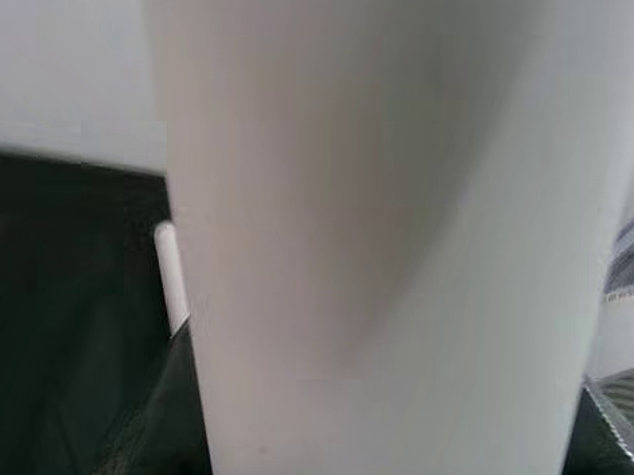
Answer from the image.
(1) So how far away from us is point <229, 189> in this picture?
Solution: 2.1 inches
(2) From point <11, 124>, how far is point <351, 119>?
Solution: 19.4 inches
(3) Give me the direct distance from point <307, 314> to point <531, 339>.
Solution: 0.9 inches
(4) please estimate depth for point <531, 339>
Solution: 2.1 inches
(5) How far away from the viewer does point <307, 314> sit?
Solution: 2.1 inches
(6) distance camera point <11, 124>
Solution: 18.0 inches
(7) I want to know how far point <549, 132> is from the camera.
Solution: 1.8 inches
(8) Distance of point <312, 67> relative to point <229, 189>?
Solution: 0.5 inches
